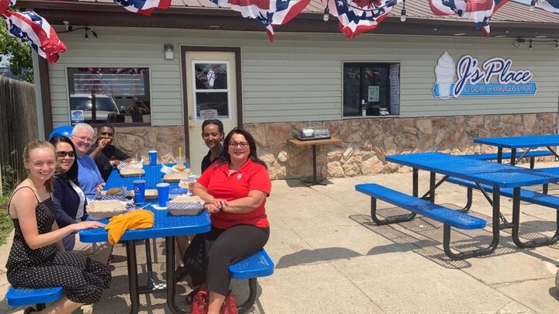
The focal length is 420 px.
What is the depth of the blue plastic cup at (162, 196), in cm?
308.4
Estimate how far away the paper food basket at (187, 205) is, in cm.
285.5
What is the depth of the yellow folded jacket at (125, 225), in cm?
257.6
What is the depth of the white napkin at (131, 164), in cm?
465.6
